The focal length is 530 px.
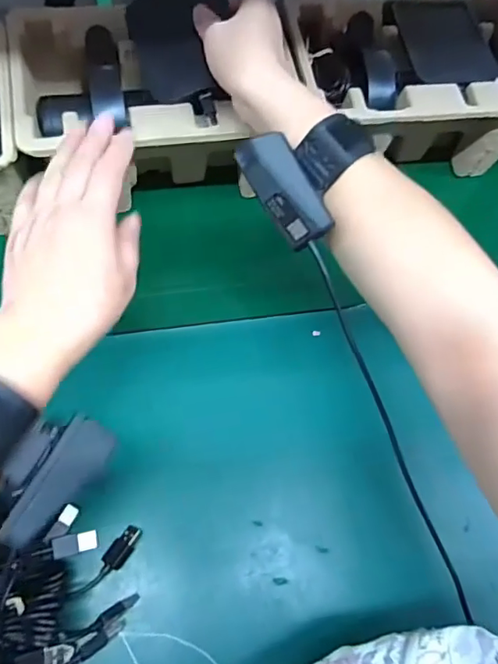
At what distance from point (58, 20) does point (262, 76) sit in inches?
8.14

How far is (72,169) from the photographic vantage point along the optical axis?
324 millimetres

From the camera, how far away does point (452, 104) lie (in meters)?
0.447

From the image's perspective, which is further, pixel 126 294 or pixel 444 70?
pixel 444 70

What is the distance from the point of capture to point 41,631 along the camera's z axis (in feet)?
1.047

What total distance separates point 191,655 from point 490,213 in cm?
53.7

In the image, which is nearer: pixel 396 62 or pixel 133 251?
pixel 133 251

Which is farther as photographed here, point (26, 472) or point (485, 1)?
point (485, 1)

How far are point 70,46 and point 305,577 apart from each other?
1.540 feet

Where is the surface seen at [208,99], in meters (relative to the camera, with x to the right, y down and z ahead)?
(-0.032, -0.182, 0.416)

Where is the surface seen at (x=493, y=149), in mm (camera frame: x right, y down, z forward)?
(238, -177, 517)

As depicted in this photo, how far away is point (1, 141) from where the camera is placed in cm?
39.3

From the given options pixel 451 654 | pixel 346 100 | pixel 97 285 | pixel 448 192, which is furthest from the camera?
pixel 448 192

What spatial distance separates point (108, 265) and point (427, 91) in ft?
1.048

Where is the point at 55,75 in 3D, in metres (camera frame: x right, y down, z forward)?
(-0.167, -0.220, 0.458)

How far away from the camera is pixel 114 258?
0.309m

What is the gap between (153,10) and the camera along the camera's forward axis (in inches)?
16.60

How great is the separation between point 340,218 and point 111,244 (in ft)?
0.464

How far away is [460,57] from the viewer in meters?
0.478

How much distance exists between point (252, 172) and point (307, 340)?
18.7 centimetres

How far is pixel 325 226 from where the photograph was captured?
324 millimetres

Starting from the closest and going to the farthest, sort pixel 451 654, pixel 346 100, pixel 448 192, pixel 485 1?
pixel 451 654 < pixel 346 100 < pixel 485 1 < pixel 448 192

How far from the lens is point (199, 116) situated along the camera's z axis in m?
0.424
